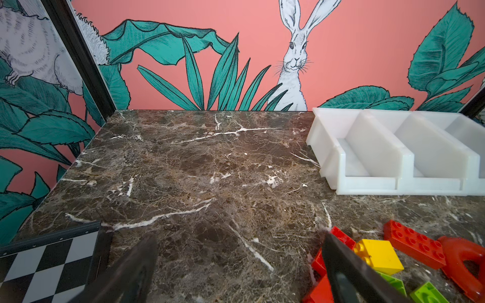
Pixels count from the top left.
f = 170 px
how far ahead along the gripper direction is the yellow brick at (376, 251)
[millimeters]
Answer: around 81 mm
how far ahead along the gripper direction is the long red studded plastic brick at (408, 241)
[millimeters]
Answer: around 102 mm
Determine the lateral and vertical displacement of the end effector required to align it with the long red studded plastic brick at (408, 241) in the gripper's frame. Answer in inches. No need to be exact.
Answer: 10 in right; 6 in down
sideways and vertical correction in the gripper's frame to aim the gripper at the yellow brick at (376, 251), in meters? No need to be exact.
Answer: 0.19 m right; 0.13 m down
